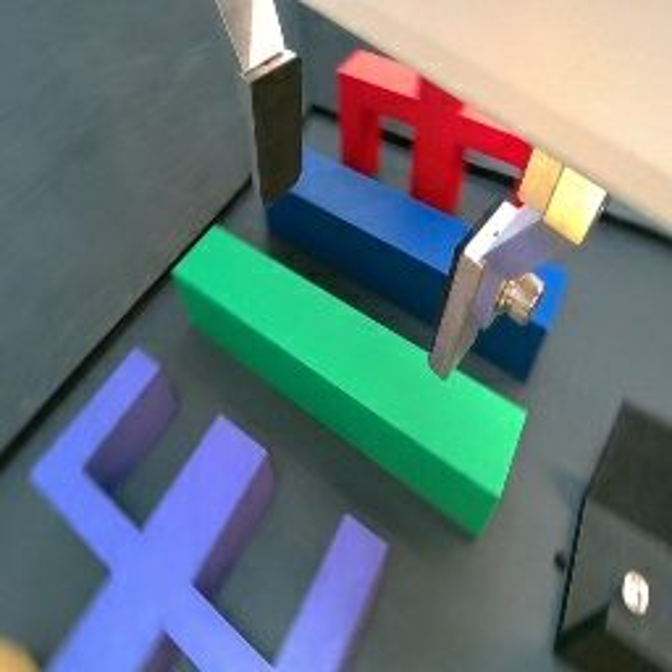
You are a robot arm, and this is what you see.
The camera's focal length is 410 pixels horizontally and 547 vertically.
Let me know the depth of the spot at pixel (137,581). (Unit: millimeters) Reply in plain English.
It's roughly 168 mm from the lens.
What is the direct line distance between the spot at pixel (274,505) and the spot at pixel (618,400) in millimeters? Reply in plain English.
About 196 mm, straight-line.
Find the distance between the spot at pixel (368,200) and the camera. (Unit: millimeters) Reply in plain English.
Depth: 267 mm.
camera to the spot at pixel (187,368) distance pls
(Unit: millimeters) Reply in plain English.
Close to 256 mm.
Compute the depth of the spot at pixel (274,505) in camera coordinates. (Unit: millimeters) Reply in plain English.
That's 211 mm.
